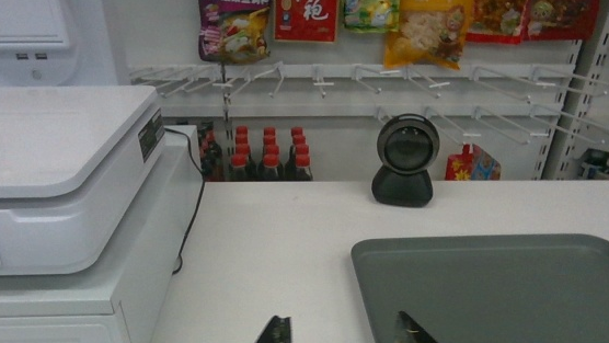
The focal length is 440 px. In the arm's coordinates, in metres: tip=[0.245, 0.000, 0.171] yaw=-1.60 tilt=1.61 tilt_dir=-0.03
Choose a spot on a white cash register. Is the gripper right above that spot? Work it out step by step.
White cash register: pixel (42, 223)
Spot straight below the gripper: below the image
Offset right in the image ≈ -0.182 m
Offset up in the image ≈ 0.189 m
Image right, in the arm's axes = (cos(yaw), sin(yaw)) = (cos(-1.60), sin(-1.60)) = (-0.029, -1.000)
Image up, in the arm's axes = (-sin(yaw), cos(yaw)) = (1.000, -0.029)
Move = offset right × image right + offset up × image up = -0.182 × (-0.029, -1.000) + 0.189 × (1.000, -0.029) = (0.194, 0.177) m
Goal = tip + move = (0.245, 0.000) + (0.194, 0.177) = (0.439, 0.177) m
Length of the move = √(0.194² + 0.177²) = 0.263 m
Lined up (within 0.02 m)? 0.263 ≥ 0.02, so no
